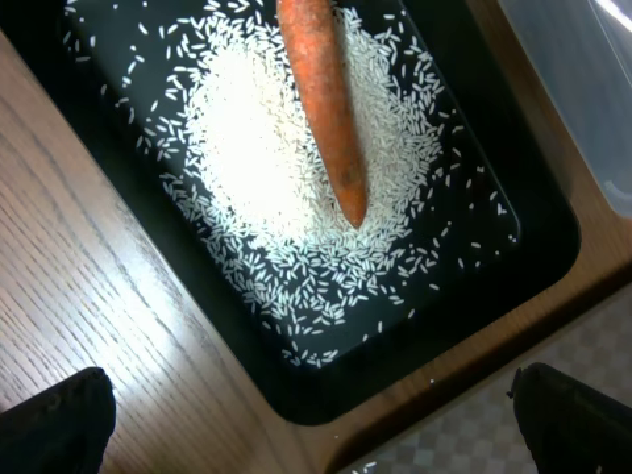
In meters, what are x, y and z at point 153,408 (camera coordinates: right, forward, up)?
(-0.101, 0.262, -0.106)

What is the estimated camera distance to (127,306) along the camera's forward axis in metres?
0.250

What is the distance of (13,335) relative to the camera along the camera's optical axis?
24.7 cm

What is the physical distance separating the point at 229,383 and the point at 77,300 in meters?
0.103

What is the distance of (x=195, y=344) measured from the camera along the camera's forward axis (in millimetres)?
257

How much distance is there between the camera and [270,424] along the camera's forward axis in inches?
10.63

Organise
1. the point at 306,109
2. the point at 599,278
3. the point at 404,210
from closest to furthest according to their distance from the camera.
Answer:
the point at 306,109
the point at 404,210
the point at 599,278

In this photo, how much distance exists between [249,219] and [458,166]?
4.92 inches

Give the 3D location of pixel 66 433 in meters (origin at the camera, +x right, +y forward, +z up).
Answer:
(-0.046, 0.078, -0.036)

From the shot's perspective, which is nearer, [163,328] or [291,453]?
[163,328]

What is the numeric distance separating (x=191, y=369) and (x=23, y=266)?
0.372 feet

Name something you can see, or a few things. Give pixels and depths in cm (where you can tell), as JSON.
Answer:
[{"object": "clear tub", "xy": [624, 107]}, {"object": "carrot", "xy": [328, 107], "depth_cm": 21.9}, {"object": "black tray", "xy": [427, 332], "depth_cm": 25.1}]

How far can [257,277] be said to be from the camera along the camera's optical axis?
250 millimetres

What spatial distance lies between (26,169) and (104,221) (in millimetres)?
50

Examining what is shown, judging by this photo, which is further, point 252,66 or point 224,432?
point 224,432

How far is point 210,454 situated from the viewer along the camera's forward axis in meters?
0.270

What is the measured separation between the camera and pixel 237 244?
0.808ft

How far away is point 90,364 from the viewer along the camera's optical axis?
0.833 feet
